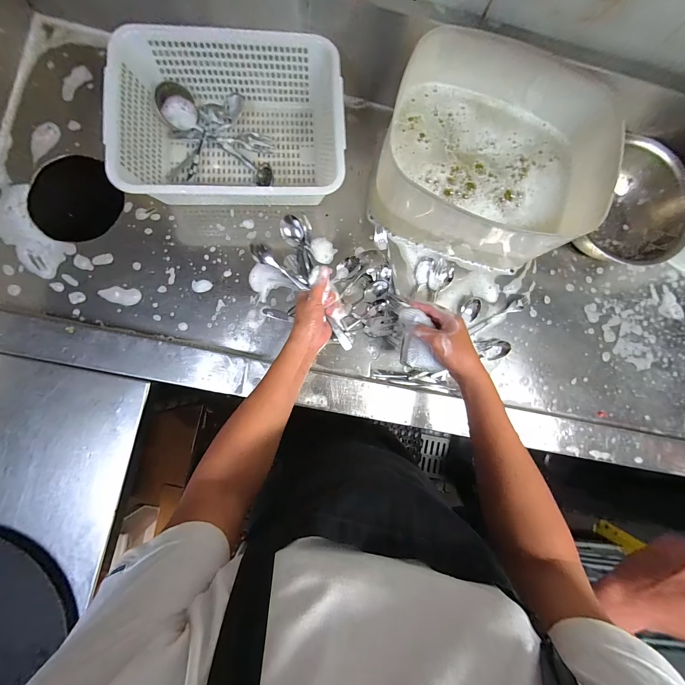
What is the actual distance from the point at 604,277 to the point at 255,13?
2.997 ft

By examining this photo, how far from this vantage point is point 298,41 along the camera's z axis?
0.55 m

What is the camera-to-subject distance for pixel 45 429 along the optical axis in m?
0.53

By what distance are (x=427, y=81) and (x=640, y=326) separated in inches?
27.53

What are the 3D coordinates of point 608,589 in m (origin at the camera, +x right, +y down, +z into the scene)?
(0.380, 0.352, 0.427)

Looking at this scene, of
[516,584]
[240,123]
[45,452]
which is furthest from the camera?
[240,123]

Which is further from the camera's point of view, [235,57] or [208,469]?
[235,57]

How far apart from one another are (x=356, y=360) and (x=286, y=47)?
2.013ft

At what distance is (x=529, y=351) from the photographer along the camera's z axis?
2.119 feet

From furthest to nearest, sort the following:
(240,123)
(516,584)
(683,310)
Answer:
(683,310) → (240,123) → (516,584)

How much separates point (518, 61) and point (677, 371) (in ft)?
2.42

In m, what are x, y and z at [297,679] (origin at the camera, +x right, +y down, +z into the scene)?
(-0.026, 0.192, 0.170)

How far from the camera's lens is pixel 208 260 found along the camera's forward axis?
1.967 feet

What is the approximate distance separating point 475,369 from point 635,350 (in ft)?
1.70

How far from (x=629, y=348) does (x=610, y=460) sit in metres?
0.25

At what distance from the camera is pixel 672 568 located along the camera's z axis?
15.09 inches

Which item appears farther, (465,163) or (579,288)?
(579,288)

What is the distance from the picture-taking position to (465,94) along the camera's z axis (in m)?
0.58

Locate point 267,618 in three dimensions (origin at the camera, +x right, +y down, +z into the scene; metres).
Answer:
(-0.050, 0.182, 0.198)

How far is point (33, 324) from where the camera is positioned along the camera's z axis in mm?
543

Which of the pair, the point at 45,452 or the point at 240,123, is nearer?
the point at 45,452

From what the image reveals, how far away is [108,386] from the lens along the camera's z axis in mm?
549

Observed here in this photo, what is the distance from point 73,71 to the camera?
1.999ft
